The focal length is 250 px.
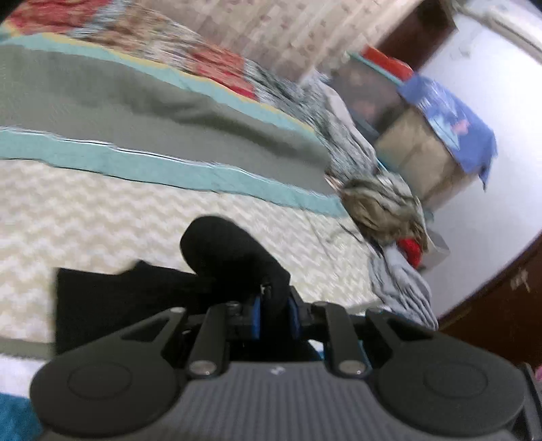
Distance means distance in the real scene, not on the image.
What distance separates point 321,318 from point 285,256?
347 mm

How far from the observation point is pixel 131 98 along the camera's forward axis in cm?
44.1

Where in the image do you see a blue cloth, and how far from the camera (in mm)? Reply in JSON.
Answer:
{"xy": [454, 119], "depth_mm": 719}

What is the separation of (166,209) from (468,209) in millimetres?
1649

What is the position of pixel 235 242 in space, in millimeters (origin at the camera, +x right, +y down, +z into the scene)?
(-26, 5, 154)

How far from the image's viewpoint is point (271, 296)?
0.450ft

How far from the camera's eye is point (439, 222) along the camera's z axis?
1.41 metres

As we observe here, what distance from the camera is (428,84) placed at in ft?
2.51

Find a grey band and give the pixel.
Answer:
[136,111]

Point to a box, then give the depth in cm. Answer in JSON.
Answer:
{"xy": [416, 153], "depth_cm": 83.3}

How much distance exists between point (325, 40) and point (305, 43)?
11.7cm

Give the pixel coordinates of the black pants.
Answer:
[142, 298]

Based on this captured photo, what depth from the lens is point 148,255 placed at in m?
0.30

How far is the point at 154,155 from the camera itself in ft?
1.42

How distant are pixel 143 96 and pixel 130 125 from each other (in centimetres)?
8.6

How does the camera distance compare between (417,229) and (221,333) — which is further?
(417,229)

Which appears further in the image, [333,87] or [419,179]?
[333,87]

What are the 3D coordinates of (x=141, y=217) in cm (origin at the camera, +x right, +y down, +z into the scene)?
(-20.1, -2.3, 33.3)

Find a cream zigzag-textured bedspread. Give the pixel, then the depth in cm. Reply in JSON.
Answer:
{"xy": [102, 210], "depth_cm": 29.2}

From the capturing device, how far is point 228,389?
0.05 meters

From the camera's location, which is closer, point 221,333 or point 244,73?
point 221,333

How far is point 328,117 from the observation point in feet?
3.30
